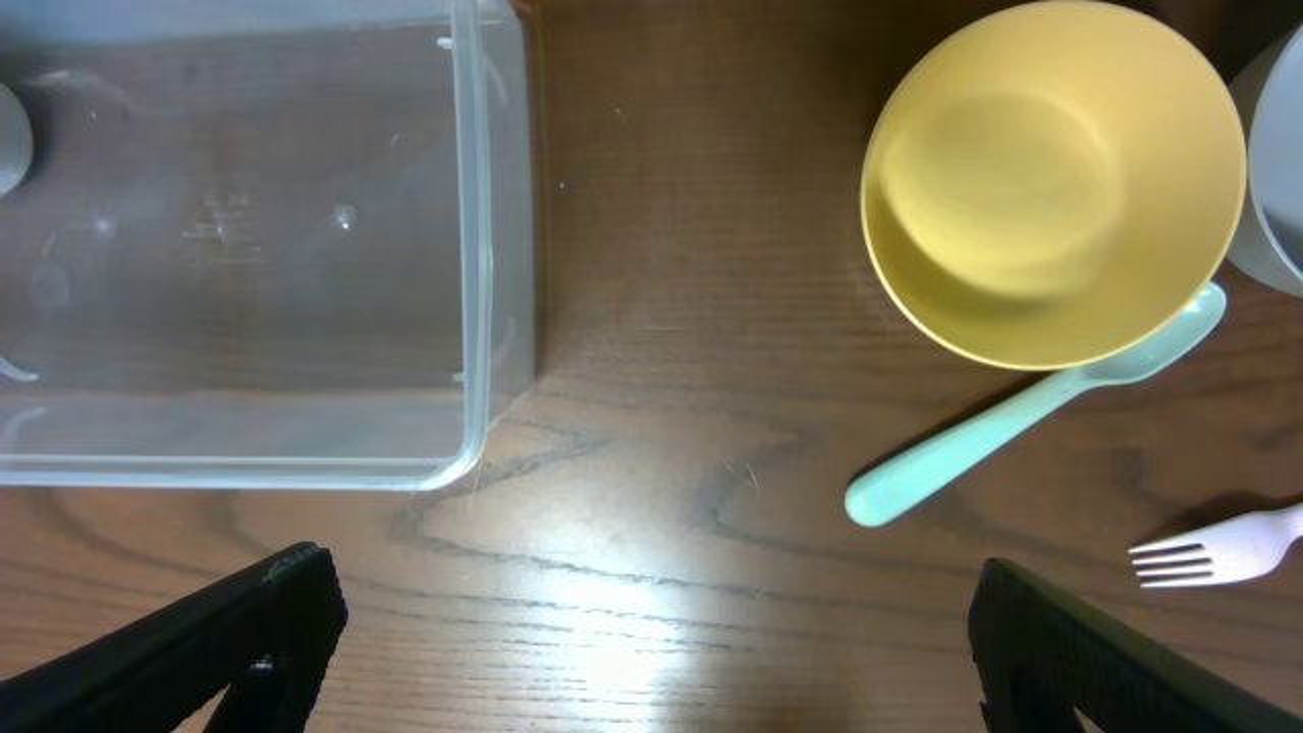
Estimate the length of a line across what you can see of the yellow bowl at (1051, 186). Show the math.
True size ≈ 11.8 cm
Edge pixels: (926, 57), (1179, 310)
Apparent size = √((1179 - 926)² + (310 - 57)²) = 358 px
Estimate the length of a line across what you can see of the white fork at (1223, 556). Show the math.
True size ≈ 2.4 cm
Edge pixels: (1214, 523), (1231, 580)
Apparent size = √((1231 - 1214)² + (580 - 523)²) = 59 px
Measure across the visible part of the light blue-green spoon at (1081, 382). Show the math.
True size ≈ 16.2 cm
Edge pixels: (850, 512), (1223, 304)
Apparent size = √((1223 - 850)² + (512 - 304)²) = 427 px
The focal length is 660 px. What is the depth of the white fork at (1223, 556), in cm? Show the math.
Depth = focal length × true size / apparent size = 660 × 2.4 / 59 = 26.8 cm
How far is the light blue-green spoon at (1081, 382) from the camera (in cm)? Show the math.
Depth = focal length × true size / apparent size = 660 × 16.2 / 427 = 25.0 cm
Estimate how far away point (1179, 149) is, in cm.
22.3
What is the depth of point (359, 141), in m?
0.29
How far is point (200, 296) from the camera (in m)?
0.30
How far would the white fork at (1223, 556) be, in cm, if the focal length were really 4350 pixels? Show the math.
Depth = focal length × true size / apparent size = 4350 × 2.4 / 59 = 176.9 cm
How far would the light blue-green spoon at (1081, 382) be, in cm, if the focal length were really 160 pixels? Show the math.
Depth = focal length × true size / apparent size = 160 × 16.2 / 427 = 6.1 cm
